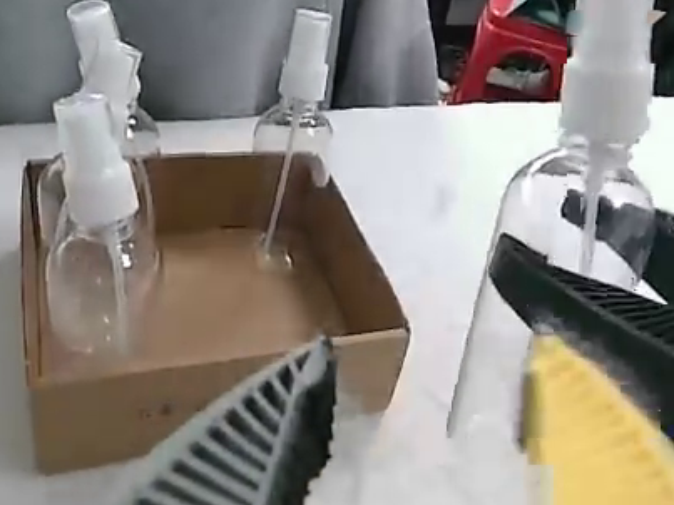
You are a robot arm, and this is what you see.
pixel (129, 402)/pixel (268, 268) closer to camera: pixel (129, 402)
depth at pixel (263, 199): 44 cm
pixel (377, 420) ↔ pixel (268, 268) distance: 11 cm
